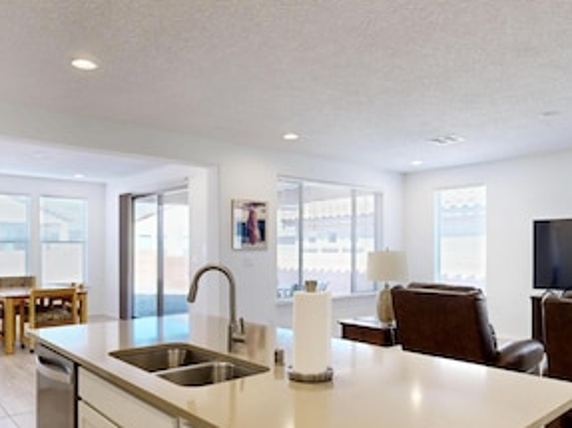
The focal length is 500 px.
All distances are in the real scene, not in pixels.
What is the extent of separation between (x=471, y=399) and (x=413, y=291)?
200cm

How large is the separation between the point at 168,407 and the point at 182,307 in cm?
621

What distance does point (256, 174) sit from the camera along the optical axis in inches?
239

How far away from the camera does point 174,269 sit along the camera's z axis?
7305 millimetres

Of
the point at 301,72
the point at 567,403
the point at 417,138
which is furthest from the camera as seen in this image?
the point at 417,138

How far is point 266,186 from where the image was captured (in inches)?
242

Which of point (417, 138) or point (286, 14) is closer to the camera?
point (286, 14)

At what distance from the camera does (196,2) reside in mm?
2540

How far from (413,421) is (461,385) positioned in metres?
0.42

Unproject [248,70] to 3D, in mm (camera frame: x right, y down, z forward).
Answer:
(-262, -975, 3488)

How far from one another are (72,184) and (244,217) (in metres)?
4.32

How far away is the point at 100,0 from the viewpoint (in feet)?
8.24

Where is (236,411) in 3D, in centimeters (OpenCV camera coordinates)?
(-13, 52, 127)

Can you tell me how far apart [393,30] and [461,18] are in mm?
356

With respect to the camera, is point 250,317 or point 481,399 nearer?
point 481,399

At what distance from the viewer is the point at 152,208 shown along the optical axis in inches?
309

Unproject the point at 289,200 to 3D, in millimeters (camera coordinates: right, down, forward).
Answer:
(52, -168, 6766)

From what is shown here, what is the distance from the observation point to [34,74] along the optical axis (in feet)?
11.6

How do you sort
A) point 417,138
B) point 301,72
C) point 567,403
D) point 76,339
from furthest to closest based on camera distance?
point 417,138
point 301,72
point 76,339
point 567,403

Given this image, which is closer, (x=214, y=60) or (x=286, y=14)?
(x=286, y=14)

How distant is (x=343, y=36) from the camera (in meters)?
2.94

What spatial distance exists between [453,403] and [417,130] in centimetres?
411

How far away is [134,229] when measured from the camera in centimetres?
822
